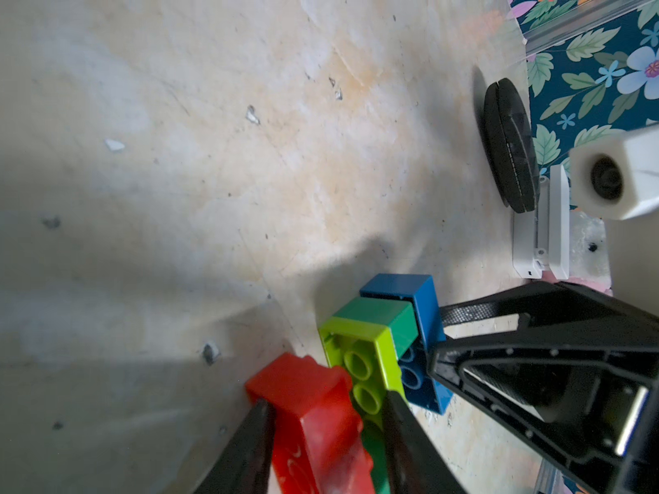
What's the spatial distance between the spot at pixel (x=29, y=77) and the spot at pixel (x=367, y=199), in m? Return JSON. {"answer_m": 0.126}
what is distance of the spot at pixel (x=422, y=420) to the camera
Give it in m. Return JSON. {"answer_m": 0.183}
which of the spot at pixel (x=234, y=206) and the spot at pixel (x=367, y=199) does the camera see from farther away
Return JSON. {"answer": "spot at pixel (x=367, y=199)"}
Work out how far the spot at pixel (x=487, y=231) is from the camera's viewpoint. Give it in m. Return JSON. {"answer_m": 0.304}
What's the as-the-crow-flies distance from the spot at pixel (x=422, y=420) to the spot at pixel (x=544, y=453), in m? Return JSON. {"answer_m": 0.079}
How far away does the spot at pixel (x=544, y=453) sit from the point where this was shot, in m? Return JSON. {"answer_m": 0.115}
Give an estimate of the distance between the spot at pixel (x=234, y=206) and the spot at pixel (x=487, y=231). Give it in m. Return JSON. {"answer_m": 0.293}
So how far away from us is the spot at pixel (x=29, y=77) in this picture, in m? Return JSON. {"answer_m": 0.066}
